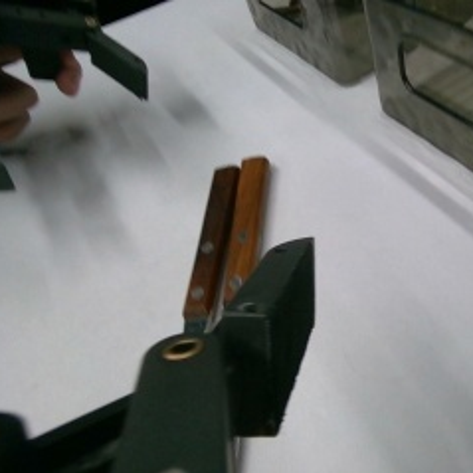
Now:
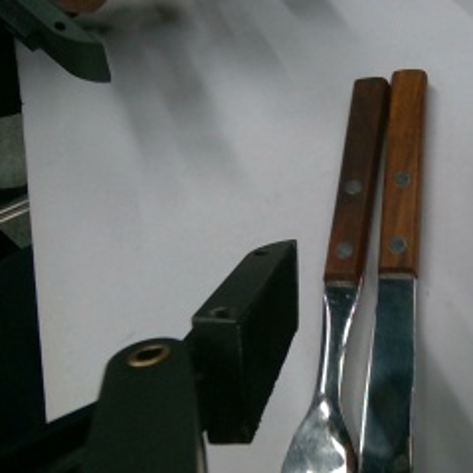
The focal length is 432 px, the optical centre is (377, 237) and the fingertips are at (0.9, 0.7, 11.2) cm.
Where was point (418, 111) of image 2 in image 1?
[257, 187]
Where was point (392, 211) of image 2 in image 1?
[233, 260]
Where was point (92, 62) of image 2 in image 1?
out of view
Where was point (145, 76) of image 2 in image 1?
[57, 184]
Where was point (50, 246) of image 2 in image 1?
out of view
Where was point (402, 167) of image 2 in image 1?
[243, 227]
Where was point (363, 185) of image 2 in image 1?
[214, 245]
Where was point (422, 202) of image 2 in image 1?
[262, 252]
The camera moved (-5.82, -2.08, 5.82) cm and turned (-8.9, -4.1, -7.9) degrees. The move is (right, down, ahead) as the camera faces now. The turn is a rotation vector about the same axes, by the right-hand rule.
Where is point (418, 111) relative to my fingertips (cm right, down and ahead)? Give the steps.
Same point in image 1: (257, 187)
Lens distortion: small
With the camera's turn undone = (257, 187) rotated by (8.9, 4.1, 7.9) degrees = (299, 104)
Parallax in x = 299 - 418 = -119 px
Pixels from centre = 299 - 377 = -78 px
Depth = (focal length × move right - pixels from centre × move ahead) / parallax = (432 × (-5.82) - (-78) × 5.82) / (-119) = (-2514.24 - (-453.96)) / (-119) = -2060.28 / (-119) = 17.3 cm
Right of the camera = (x - centre x) × depth / focal length = (418 - 377) × 17.3 / 432 = 1.6 cm
Down from the camera = (y - centre y) × depth / focal length = (111 - 237) × 17.3 / 432 = -5.0 cm
Offset = (right, down, depth) - fingertips = (1.6, -5.0, 17.3) - (0.9, 0.7, 11.2) = (0.7, -5.7, 6.1) cm
Between the fingers? no
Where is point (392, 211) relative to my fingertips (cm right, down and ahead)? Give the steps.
Same point in image 1: (233, 260)
Lens distortion: small
With the camera's turn undone = (233, 260) rotated by (8.9, 4.1, 7.9) degrees = (269, 175)
Parallax in x = 269 - 392 = -123 px
Pixels from centre = 269 - 377 = -108 px
Depth = (focal length × move right - pixels from centre × move ahead) / parallax = (432 × (-5.82) - (-108) × 5.82) / (-123) = (-2514.24 - (-628.56)) / (-123) = -1885.68 / (-123) = 15.3 cm
Right of the camera = (x - centre x) × depth / focal length = (392 - 377) × 15.3 / 432 = 0.5 cm
Down from the camera = (y - centre y) × depth / focal length = (211 - 237) × 15.3 / 432 = -0.9 cm
Offset = (right, down, depth) - fingertips = (0.5, -0.9, 15.3) - (0.9, 0.7, 11.2) = (-0.4, -1.6, 4.1) cm
Between the fingers? no
